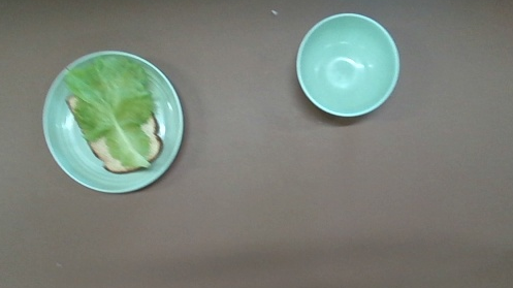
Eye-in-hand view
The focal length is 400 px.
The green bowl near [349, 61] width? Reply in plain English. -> Close to 135 millimetres.
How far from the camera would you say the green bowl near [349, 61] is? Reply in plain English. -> Somewhere near 564 millimetres.
